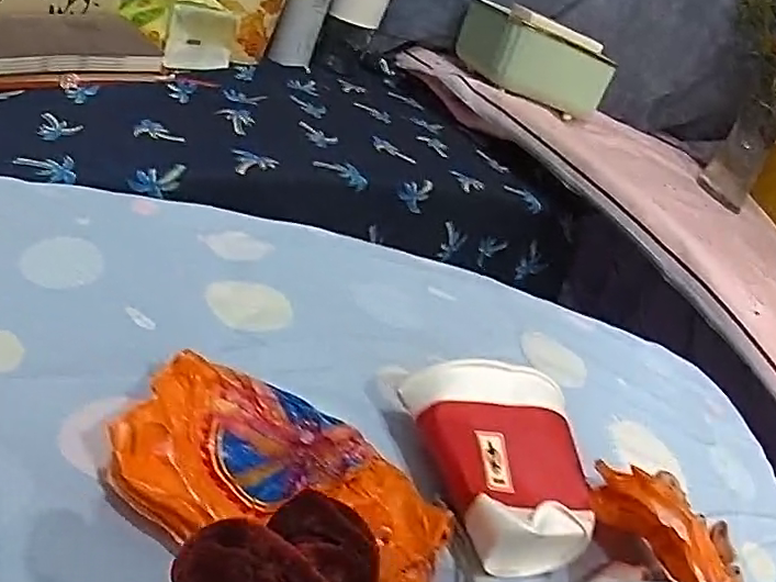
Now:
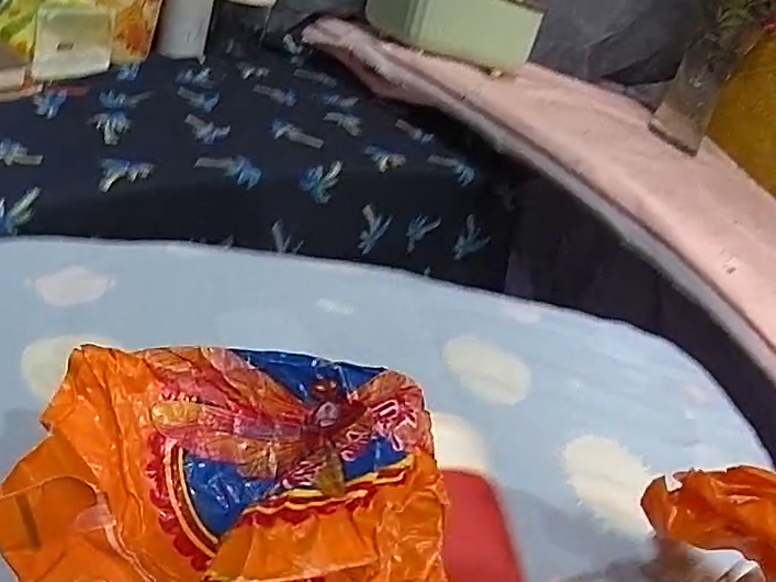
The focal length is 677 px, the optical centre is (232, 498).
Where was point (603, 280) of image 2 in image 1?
[644, 310]
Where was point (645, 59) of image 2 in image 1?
[702, 118]
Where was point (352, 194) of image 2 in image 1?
[438, 210]
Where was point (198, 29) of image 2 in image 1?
[306, 42]
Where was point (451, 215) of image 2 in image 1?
[517, 240]
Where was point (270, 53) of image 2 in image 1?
[367, 72]
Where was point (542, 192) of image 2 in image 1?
[598, 229]
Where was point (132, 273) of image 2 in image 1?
[283, 244]
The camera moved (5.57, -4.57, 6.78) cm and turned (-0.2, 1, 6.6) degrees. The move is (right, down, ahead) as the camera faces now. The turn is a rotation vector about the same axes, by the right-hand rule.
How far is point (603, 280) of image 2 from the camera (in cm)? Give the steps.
In image 1: (644, 310)
Lens distortion: too large to triangulate
Estimated depth ≈ 63.7 cm
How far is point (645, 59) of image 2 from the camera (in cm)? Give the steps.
In image 1: (702, 118)
Lens distortion: too large to triangulate
Estimated depth ≈ 84.7 cm
